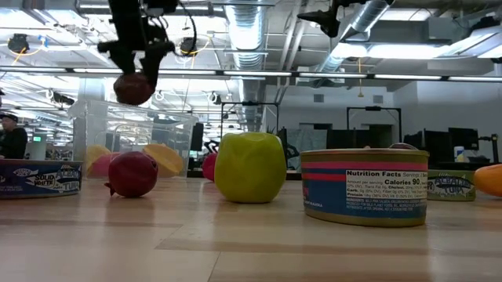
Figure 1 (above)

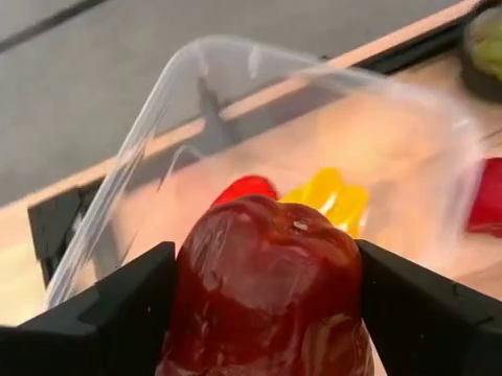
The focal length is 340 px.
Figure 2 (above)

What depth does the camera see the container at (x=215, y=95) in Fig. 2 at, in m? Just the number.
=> 0.257
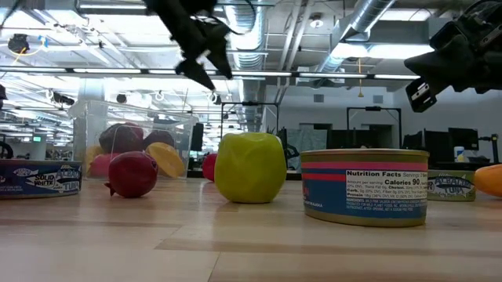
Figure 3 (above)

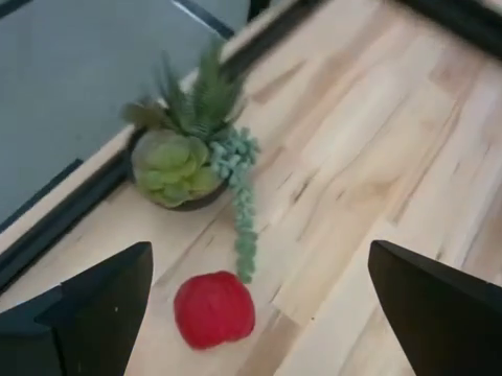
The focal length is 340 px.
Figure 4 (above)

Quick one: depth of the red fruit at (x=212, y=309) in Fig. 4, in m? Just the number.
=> 0.256
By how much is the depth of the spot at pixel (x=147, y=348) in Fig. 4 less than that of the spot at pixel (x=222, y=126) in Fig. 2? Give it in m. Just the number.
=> 0.077
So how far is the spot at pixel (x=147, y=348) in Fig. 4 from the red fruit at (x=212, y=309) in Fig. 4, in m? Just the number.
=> 0.086
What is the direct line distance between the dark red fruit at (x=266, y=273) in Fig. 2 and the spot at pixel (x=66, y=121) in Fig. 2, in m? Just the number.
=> 1.682
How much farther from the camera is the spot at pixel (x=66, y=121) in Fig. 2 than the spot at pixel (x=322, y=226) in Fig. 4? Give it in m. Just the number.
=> 1.141
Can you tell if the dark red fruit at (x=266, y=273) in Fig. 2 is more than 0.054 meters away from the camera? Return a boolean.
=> True
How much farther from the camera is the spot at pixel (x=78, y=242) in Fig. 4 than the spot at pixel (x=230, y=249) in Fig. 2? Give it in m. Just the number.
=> 0.227
